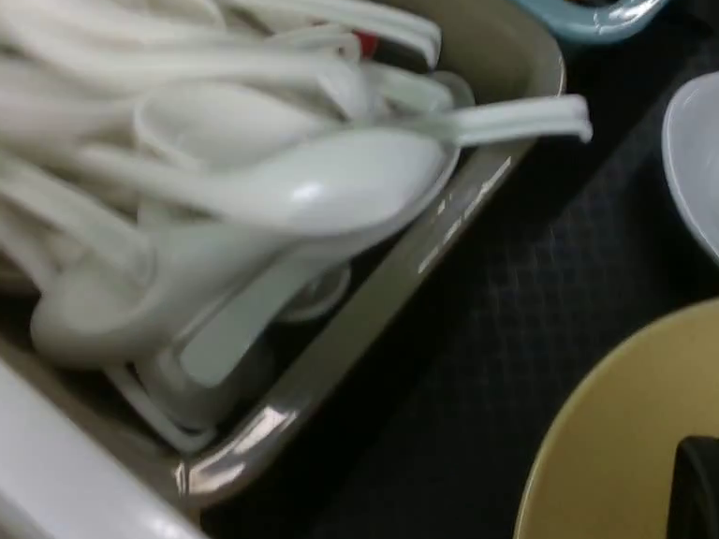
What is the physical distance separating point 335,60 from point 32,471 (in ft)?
0.598

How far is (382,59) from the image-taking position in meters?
0.352

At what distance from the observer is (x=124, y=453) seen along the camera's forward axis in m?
0.235

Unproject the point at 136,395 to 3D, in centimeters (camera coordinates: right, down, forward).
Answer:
(-7.7, 4.4, 30.2)

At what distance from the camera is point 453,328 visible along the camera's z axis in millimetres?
361

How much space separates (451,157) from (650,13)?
0.117 metres

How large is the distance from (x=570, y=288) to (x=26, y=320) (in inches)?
8.85

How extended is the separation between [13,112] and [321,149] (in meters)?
0.108

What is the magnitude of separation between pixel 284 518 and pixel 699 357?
0.164 m

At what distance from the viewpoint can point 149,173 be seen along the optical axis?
28.8cm

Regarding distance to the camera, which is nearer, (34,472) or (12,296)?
(34,472)

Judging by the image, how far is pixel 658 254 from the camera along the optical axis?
391 millimetres

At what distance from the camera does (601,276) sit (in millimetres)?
383

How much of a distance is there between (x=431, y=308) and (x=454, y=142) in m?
0.091

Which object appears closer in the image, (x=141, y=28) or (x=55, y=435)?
(x=55, y=435)

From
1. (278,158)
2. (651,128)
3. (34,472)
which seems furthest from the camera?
(651,128)

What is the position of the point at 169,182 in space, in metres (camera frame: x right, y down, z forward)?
(-0.062, -0.028, 0.286)

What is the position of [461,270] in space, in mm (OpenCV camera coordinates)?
(45, 1, 376)

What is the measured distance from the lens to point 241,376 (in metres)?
0.298

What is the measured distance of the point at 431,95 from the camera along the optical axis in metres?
0.317

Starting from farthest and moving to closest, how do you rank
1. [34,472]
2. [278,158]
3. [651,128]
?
[651,128] > [278,158] > [34,472]

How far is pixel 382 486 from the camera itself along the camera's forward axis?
324mm

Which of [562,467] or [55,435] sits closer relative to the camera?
[55,435]
